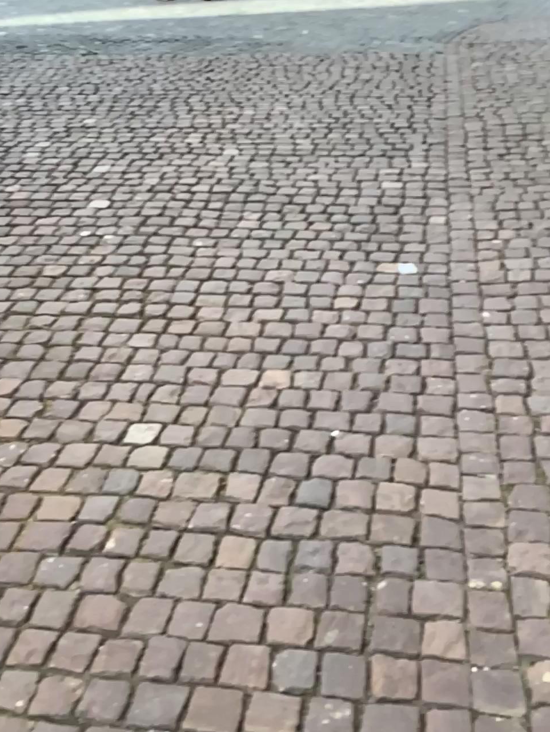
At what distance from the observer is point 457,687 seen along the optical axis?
69.9 inches

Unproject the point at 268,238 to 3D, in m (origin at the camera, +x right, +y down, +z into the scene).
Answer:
(-0.03, -0.55, 3.89)

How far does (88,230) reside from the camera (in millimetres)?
4105

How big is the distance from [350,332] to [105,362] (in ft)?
2.75

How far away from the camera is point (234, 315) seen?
3.28m

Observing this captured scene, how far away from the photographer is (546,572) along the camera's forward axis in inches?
80.3

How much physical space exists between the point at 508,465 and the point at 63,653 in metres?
1.22

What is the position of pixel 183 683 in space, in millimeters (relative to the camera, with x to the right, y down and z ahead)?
(-185, 642, 1834)

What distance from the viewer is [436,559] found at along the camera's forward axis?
2105 mm

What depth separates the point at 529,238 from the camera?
3.73 m

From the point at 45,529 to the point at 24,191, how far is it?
2.76 m

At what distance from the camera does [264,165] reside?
472 centimetres

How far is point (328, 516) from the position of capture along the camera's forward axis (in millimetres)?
2259

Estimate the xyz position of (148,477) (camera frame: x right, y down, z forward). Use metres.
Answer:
(-0.34, 0.30, 2.45)

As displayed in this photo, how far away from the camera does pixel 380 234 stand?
12.7 ft

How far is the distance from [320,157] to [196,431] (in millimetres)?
2565

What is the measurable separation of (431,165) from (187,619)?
320 cm

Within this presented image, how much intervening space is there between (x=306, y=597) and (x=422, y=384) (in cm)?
98
